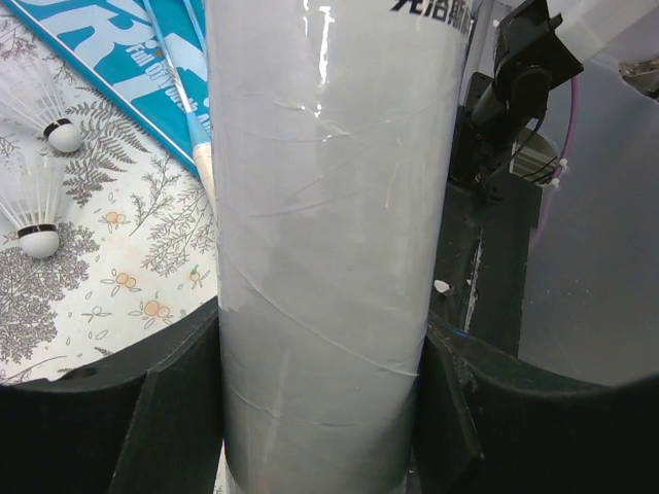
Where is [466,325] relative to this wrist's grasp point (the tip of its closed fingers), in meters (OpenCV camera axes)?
(0.139, 0.053, 0.232)

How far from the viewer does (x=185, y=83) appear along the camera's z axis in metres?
0.418

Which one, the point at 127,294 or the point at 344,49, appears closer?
the point at 344,49

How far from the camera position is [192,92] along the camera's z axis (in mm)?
415

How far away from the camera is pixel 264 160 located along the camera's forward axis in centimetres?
8.1

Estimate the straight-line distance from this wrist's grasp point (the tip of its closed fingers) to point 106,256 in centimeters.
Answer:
26.4

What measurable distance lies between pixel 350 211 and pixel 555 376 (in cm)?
5.1

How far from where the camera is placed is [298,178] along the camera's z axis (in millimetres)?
80

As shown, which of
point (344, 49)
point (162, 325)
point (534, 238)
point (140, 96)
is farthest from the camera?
point (534, 238)

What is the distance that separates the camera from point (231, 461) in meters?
0.114

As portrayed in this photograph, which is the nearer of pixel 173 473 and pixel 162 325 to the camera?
pixel 173 473

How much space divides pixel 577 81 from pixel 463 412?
648 mm

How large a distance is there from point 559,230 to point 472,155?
0.132m

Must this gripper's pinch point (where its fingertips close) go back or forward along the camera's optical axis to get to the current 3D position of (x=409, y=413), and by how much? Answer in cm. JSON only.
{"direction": "back", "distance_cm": 4.3}

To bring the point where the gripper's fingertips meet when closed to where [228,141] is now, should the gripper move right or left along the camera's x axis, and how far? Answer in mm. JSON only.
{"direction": "left", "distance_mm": 19}

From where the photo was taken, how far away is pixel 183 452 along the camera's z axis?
0.086 metres

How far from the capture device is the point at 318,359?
90 millimetres

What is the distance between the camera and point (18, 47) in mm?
418

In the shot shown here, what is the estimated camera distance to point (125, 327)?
319 mm

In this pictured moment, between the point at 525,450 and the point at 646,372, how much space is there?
46.7cm

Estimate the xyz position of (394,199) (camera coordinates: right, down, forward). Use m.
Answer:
(0.015, -0.011, 0.084)

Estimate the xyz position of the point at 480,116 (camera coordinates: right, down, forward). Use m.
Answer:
(0.184, -0.156, 0.466)

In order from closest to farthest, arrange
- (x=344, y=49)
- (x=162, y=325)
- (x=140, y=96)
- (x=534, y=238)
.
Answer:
(x=344, y=49) < (x=162, y=325) < (x=140, y=96) < (x=534, y=238)

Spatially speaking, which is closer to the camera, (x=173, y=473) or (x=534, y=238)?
(x=173, y=473)

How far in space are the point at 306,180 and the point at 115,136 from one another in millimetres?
385

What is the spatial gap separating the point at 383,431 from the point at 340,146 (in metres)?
0.070

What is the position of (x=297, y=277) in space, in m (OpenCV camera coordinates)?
(-0.005, 0.006, 0.086)
